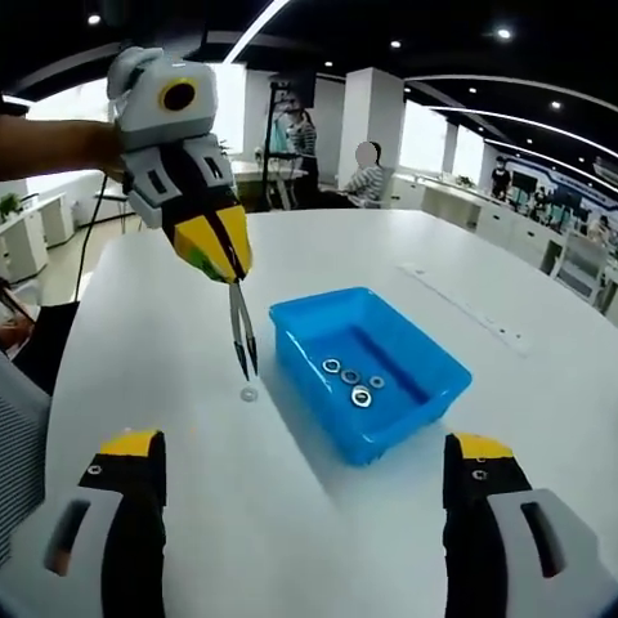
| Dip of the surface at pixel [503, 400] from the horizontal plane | 0° |
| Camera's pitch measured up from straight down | 57° |
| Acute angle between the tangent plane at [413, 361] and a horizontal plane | 81° |
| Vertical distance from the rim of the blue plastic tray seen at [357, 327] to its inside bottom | 2.0in |
